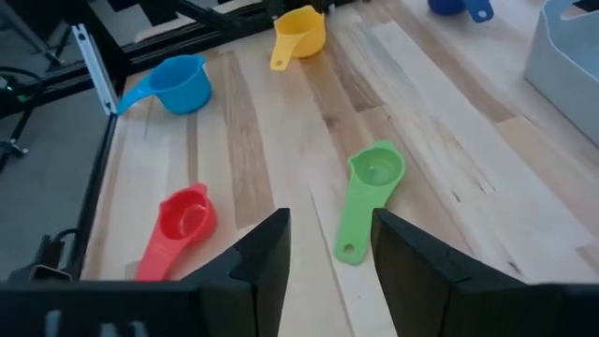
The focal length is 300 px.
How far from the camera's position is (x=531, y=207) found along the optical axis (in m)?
0.281

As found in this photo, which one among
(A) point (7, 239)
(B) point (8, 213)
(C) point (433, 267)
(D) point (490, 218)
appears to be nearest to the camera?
(C) point (433, 267)

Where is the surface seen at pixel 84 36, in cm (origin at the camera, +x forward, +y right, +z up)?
(49.9, -36.6, 22.4)

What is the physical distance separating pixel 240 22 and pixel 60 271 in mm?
474

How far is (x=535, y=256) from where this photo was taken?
0.255 metres

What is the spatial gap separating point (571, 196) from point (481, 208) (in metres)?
0.080

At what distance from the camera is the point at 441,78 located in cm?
40.7

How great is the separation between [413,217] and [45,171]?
226.8 cm

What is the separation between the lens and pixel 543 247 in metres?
0.258

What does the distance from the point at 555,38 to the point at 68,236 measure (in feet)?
2.064

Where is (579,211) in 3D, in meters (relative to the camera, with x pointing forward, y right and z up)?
(0.270, 0.247, -0.036)

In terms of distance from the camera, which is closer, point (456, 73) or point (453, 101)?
point (453, 101)

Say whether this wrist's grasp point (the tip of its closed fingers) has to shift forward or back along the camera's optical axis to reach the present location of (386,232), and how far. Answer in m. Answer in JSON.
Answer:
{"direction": "back", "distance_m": 0.020}

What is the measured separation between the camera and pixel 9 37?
8.403 feet

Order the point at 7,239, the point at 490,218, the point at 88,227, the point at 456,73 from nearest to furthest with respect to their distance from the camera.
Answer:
1. the point at 490,218
2. the point at 88,227
3. the point at 456,73
4. the point at 7,239

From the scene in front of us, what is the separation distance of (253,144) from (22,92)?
531 millimetres

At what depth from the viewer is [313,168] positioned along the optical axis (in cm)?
36.0

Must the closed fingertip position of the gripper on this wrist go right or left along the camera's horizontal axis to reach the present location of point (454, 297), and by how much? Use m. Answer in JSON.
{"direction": "right", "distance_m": 0.018}

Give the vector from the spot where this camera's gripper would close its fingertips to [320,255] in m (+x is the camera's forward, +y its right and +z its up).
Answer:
(0.186, 0.004, -0.063)

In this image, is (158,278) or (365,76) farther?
(365,76)

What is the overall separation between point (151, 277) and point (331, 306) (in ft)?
0.577

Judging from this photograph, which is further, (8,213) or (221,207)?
(8,213)

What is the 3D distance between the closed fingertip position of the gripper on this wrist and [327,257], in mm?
194

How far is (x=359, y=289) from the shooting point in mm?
267

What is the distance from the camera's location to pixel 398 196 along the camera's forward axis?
1.037ft

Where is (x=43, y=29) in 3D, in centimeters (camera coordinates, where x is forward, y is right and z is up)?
(273.9, -238.6, 128.9)

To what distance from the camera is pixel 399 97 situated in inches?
15.78
